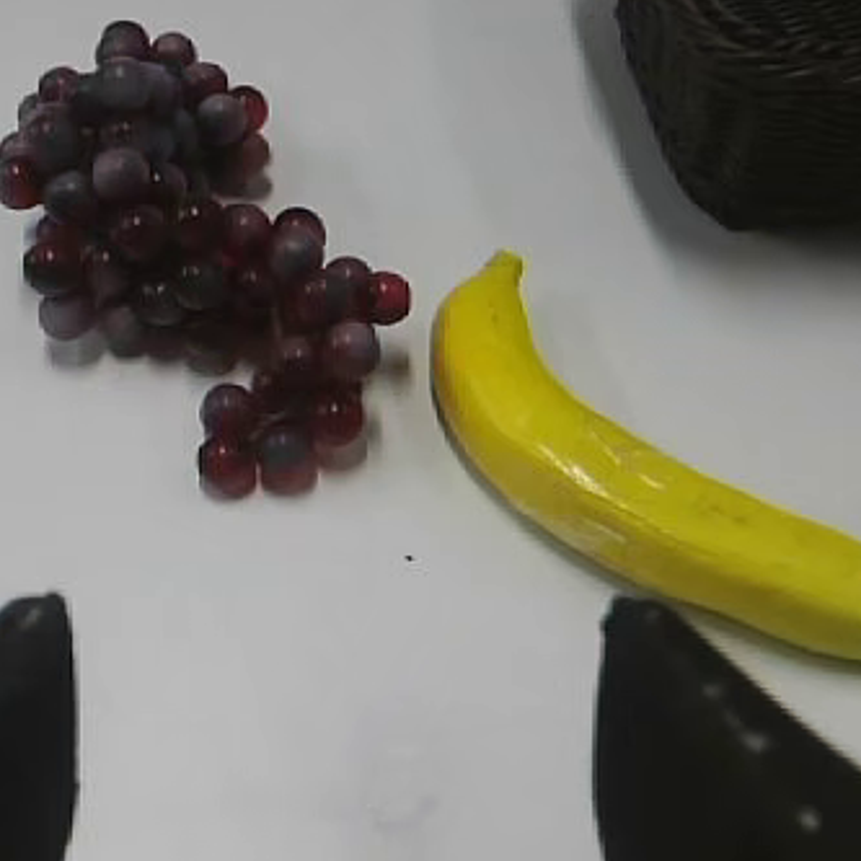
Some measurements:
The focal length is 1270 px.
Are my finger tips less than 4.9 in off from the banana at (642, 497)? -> No
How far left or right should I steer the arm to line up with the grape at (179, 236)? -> Left by 1.8 in
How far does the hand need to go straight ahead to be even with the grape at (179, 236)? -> 11.5 in
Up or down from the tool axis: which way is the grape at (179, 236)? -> Down
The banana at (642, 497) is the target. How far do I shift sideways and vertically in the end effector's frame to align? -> Right by 3.6 in; down by 3.8 in
